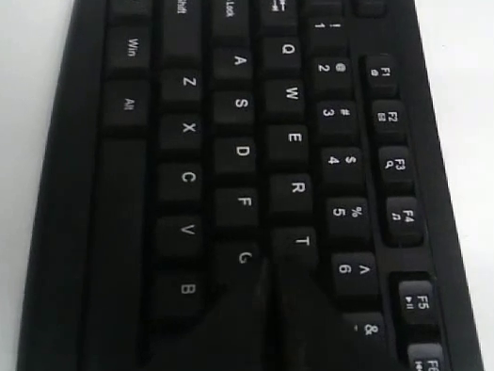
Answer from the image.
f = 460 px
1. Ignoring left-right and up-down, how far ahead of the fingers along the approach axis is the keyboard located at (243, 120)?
In the gripper's forward direction, the gap from the tips to the keyboard located at (243, 120) measures 6.4 cm.
